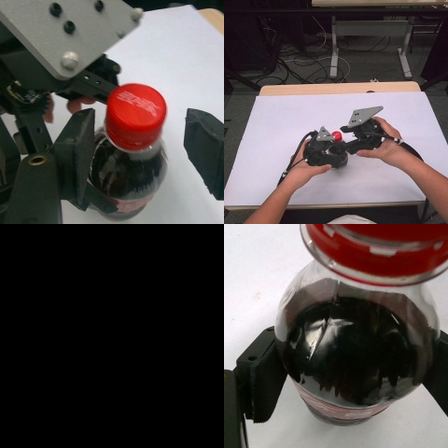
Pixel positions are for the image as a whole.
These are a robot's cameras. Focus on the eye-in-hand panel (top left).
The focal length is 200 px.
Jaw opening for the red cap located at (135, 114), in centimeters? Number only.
2.4
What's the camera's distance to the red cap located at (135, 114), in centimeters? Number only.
8.3
